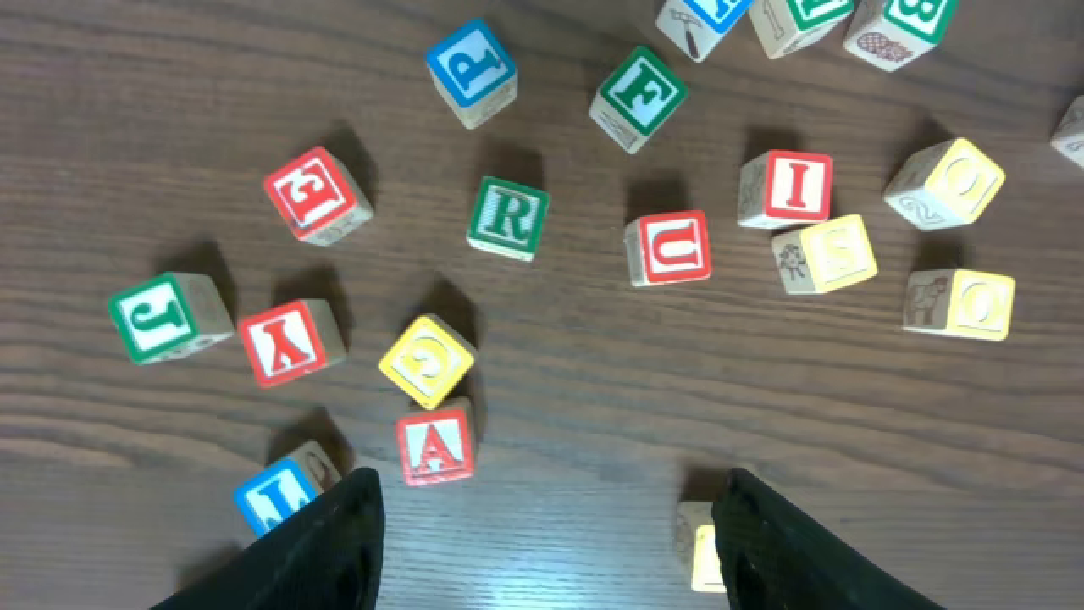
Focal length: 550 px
**Question:** Cropping slivers off the image's lower edge, which object is lost sooner, the yellow cube at <427, 361> or the blue-lettered cube at <471, 66>?
**Answer:** The yellow cube

**Question:** In OpenGL-style texture coordinates with v = 0 at the bottom of the image, which has the greater v, the blue-lettered cube at <471, 66> or the yellow cube at <427, 361>?
**Answer:** The blue-lettered cube

